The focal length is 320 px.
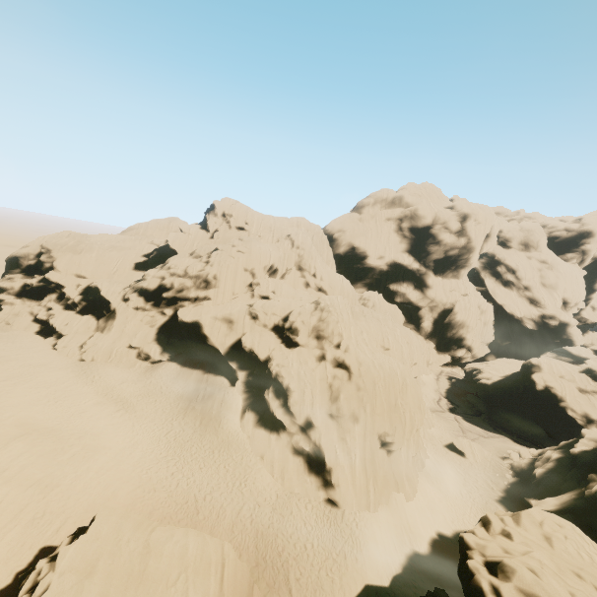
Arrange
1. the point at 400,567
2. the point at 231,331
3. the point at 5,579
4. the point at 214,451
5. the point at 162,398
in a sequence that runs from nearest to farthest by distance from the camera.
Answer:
the point at 5,579, the point at 400,567, the point at 214,451, the point at 162,398, the point at 231,331

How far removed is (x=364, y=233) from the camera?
7731 cm

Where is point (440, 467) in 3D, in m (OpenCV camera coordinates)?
(15.96, 18.93, 35.59)

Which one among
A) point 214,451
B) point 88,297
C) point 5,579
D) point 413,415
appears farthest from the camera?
point 88,297

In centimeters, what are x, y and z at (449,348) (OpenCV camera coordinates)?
(3562, 1168, 7486)

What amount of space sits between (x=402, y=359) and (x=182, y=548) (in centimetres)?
3925

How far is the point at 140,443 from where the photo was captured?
2671cm

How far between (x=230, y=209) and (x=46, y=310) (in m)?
35.7

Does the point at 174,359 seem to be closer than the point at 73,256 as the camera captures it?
Yes

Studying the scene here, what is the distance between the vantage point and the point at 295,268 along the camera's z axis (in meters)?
56.6

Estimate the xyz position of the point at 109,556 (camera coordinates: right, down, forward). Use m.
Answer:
(-7.70, 10.51, 12.72)

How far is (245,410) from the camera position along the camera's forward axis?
107 feet

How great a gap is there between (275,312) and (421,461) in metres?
24.0

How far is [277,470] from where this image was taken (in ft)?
87.1

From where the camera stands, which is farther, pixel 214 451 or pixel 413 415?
pixel 413 415

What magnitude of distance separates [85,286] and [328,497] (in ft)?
164

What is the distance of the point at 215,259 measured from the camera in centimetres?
4881

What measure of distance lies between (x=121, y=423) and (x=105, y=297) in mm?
26455

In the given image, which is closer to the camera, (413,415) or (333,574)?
(333,574)

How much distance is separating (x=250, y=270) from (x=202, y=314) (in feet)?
38.1

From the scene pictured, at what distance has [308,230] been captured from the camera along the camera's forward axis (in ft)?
237

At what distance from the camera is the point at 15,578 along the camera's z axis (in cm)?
1405

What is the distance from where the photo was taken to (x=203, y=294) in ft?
155
